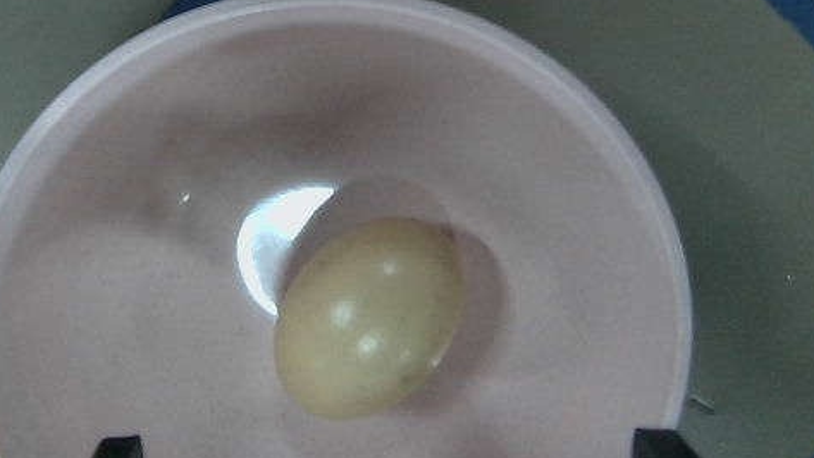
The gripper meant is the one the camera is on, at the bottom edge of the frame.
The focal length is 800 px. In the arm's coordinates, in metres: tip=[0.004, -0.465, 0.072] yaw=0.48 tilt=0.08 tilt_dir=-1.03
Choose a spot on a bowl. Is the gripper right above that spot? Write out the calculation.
Bowl: pixel (264, 123)
Spot straight below the gripper: (369, 377)
Gap right in the image ≈ -0.025 m
Gap up in the image ≈ 0.059 m
Image right, in the arm's axes = (cos(yaw), sin(yaw)) = (cos(0.48), sin(0.48)) = (0.887, 0.462)
Image up, in the arm's axes = (-sin(yaw), cos(yaw)) = (-0.462, 0.887)
Move = gap right × image right + gap up × image up = -0.025 × (0.887, 0.462) + 0.059 × (-0.462, 0.887) = (-0.049, 0.041) m
New position = tip + move = (0.004, -0.465) + (-0.049, 0.041) = (-0.045, -0.424) m
Length of the move = √((-0.049)² + 0.041²) = 0.064 m
Lined up (within 0.02 m)? 0.064 ≥ 0.02, so no
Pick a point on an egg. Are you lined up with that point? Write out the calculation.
Egg: pixel (374, 307)
Spot straight below the gripper: (369, 377)
Gap right in the image ≈ 0.001 m
Gap up in the image ≈ 0.017 m
Image right, in the arm's axes = (cos(yaw), sin(yaw)) = (cos(0.48), sin(0.48)) = (0.887, 0.462)
Image up, in the arm's axes = (-sin(yaw), cos(yaw)) = (-0.462, 0.887)
Move = gap right × image right + gap up × image up = 0.001 × (0.887, 0.462) + 0.017 × (-0.462, 0.887) = (-0.007, 0.016) m
New position = tip + move = (0.004, -0.465) + (-0.007, 0.016) = (-0.003, -0.449) m
Length of the move = √((-0.007)² + 0.016²) = 0.017 m
Lined up (within 0.02 m)? 0.017 < 0.02, so yes
